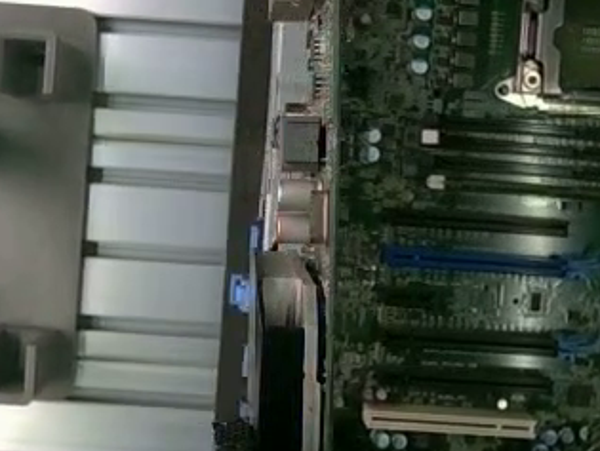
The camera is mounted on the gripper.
Q: Seen from the camera, which is farther off, the gpu located at x=277, y=402 or the spot at x=191, y=446?
A: The spot at x=191, y=446
Q: So how far is the spot at x=444, y=206 from the gpu located at x=277, y=402?
A: 26.6 centimeters
Q: So how far away from us is the spot at x=168, y=233 in this picture?
A: 40.1 centimeters
Q: What's the camera depth reading for the spot at x=444, y=206?
A: 38.7 centimeters
Q: Would you say the spot at x=570, y=94 sits under 85 centimeters away from the camera? (Y/N)
A: Y
Q: Compute the depth of the spot at x=180, y=202 in camera coordinates.
A: 40.1 centimeters
